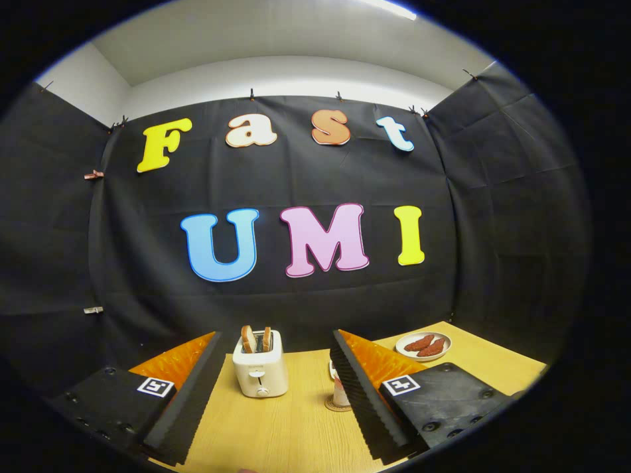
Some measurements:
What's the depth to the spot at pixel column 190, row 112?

Roughly 81.0 cm from the viewpoint.

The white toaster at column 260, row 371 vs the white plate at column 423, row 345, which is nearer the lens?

The white toaster is the nearer one.

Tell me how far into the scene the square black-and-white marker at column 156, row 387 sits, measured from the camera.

4.7 cm, roughly.

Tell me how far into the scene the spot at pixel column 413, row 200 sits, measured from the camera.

The depth is 103.6 cm.

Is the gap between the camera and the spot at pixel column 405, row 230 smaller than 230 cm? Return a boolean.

True

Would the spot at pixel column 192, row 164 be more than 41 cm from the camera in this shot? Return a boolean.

True

